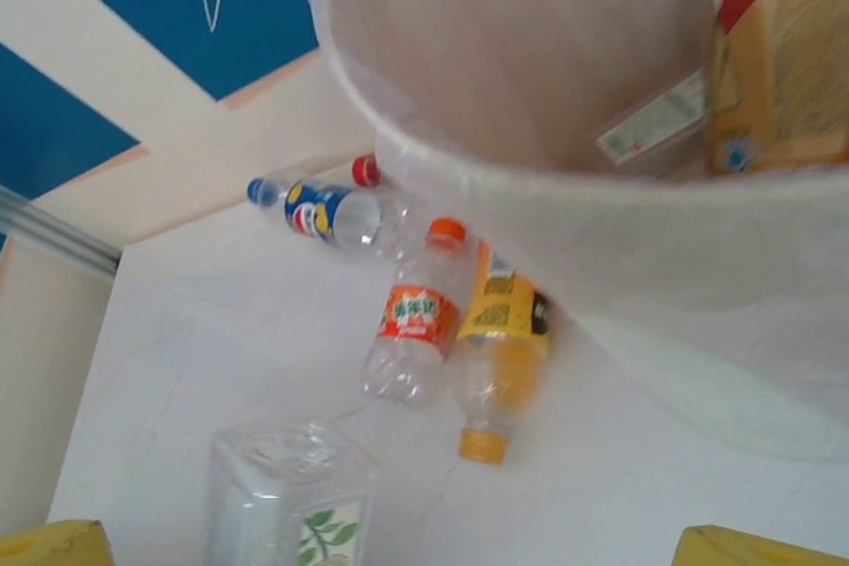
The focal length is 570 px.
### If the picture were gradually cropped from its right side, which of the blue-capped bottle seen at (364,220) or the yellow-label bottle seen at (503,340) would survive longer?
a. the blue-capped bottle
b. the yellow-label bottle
a.

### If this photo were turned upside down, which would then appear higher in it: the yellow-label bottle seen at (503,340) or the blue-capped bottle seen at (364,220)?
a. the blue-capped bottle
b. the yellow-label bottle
b.

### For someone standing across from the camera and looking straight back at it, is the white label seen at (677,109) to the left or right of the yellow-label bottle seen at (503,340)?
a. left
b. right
a.

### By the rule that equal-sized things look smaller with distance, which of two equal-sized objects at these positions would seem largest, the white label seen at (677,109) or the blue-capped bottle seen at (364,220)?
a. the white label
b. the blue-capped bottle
a.

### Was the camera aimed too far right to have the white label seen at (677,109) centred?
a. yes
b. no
b.

